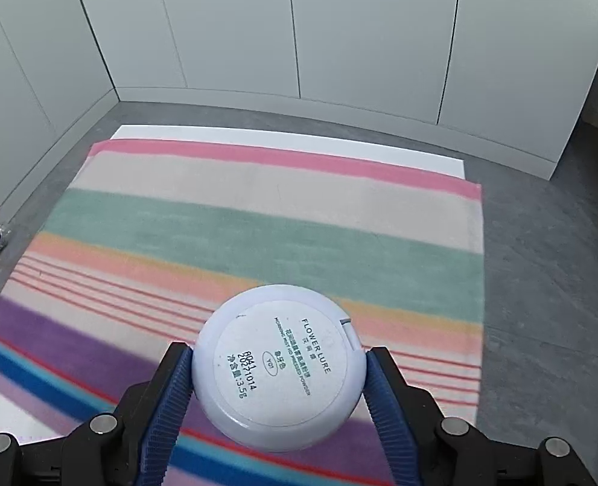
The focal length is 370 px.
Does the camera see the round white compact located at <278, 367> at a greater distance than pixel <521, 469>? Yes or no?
yes
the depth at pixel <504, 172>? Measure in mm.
1097 millimeters
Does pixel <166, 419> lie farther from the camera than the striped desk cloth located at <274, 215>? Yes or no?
no
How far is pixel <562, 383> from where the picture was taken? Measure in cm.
69 centimeters
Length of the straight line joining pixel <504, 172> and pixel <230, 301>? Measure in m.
1.24 meters
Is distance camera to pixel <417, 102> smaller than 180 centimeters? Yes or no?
yes
